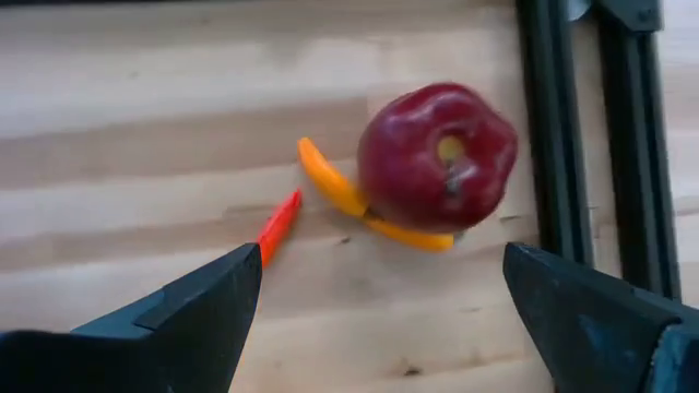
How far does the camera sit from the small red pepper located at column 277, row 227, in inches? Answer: About 7.8in
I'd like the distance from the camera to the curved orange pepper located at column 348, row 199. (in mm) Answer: About 199mm
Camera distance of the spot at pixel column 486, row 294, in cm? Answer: About 22.0cm
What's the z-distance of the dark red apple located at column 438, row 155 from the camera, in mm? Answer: About 136mm
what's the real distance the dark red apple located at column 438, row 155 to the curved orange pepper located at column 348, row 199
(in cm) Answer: About 7.5cm
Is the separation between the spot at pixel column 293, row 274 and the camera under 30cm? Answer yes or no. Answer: Yes
